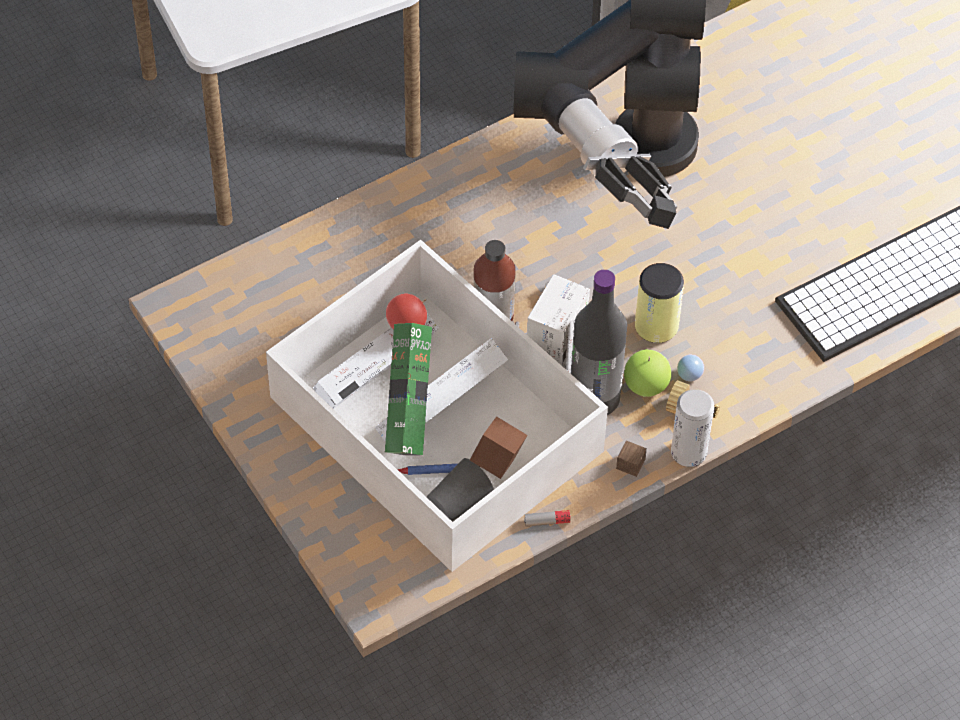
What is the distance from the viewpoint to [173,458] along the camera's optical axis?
15.524 ft

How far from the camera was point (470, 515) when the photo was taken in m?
3.795

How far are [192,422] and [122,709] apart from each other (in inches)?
22.18

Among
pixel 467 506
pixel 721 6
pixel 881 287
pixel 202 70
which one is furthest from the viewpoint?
pixel 721 6

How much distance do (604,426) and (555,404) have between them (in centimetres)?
10.7

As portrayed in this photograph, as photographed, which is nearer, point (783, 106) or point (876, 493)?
point (783, 106)

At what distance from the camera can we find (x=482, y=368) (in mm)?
3962

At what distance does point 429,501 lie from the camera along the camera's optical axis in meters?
3.806

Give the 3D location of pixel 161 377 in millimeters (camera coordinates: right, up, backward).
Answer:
(-563, -31, -4825)

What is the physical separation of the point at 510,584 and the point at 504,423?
2.483ft

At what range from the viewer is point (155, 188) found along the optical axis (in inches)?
199.18

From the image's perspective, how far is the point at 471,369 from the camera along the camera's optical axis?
3956mm

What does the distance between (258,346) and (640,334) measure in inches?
22.59

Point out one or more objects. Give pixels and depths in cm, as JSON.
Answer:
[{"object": "bottle", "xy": [496, 277], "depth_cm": 400.7}, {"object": "block", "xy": [662, 212], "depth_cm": 396.7}]

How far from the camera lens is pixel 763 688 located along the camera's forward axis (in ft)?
14.750

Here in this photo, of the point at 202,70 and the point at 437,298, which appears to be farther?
the point at 202,70

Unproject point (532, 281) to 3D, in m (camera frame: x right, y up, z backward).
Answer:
(0.080, 0.120, -4.165)

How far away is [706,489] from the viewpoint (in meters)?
4.708
